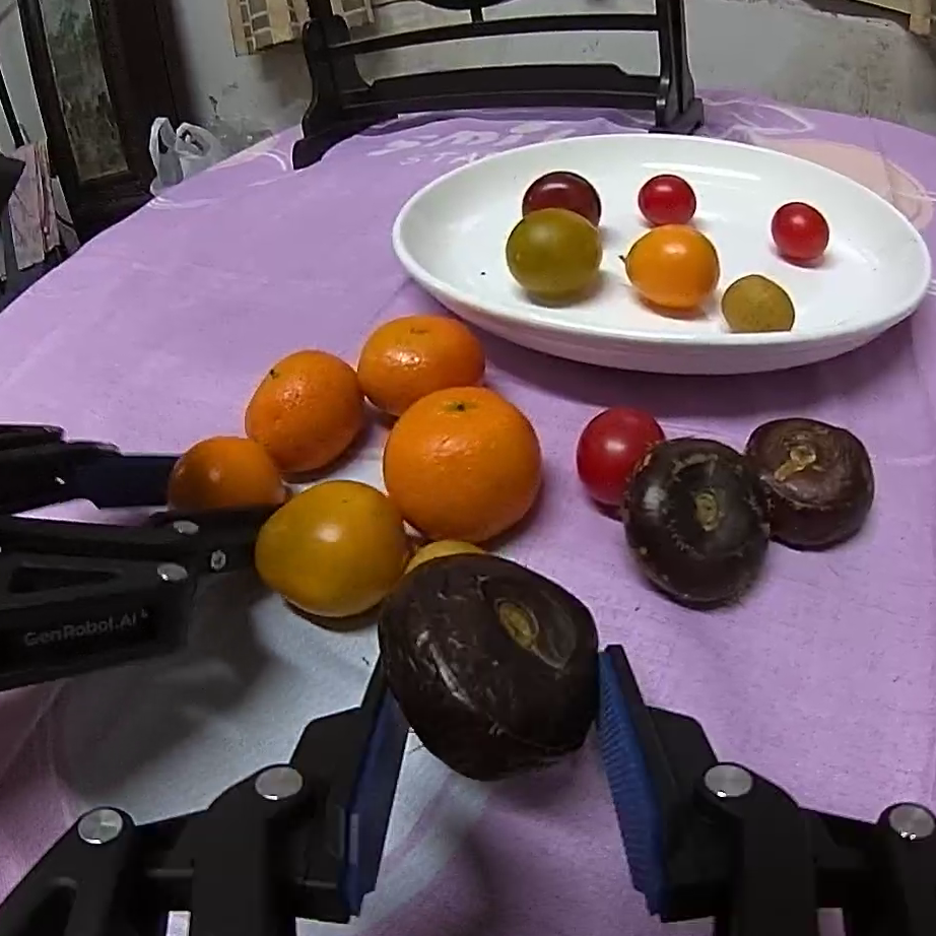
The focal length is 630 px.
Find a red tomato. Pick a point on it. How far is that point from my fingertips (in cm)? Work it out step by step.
Where the fingertips would meet: at (512, 680), depth ≈ 12.9 cm
Red tomato: at (619, 456), depth ≈ 17.2 cm
Ahead = object depth − fingertip depth = 17.2 − 12.9 = 4.3 cm
Right of the fingertips ≈ 3.0 cm
Down from the fingertips ≈ -5.1 cm
Total distance = √(ahead² + right² + down²) = √(4.3² + 3.0² + (-5.1)²) = 7.3 cm
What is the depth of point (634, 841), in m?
0.08
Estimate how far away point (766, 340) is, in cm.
17.6
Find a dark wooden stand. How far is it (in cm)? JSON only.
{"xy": [485, 83], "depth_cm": 46.2}
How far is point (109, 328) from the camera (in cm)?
32.3
